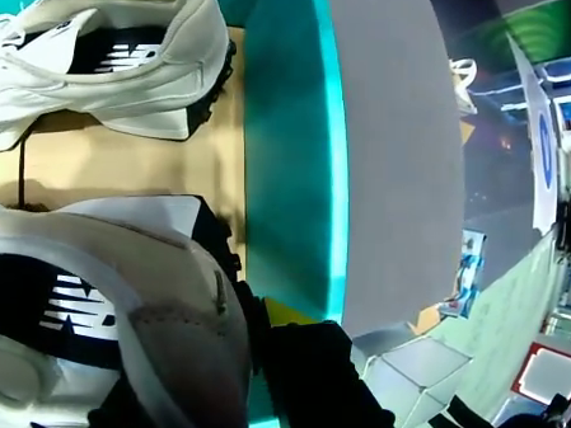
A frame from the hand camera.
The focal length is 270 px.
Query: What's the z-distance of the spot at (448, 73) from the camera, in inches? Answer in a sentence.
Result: The depth is 14.3 inches.
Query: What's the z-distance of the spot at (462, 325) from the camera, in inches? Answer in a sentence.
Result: The depth is 70.8 inches.
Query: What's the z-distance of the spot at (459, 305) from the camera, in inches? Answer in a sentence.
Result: The depth is 47.8 inches.
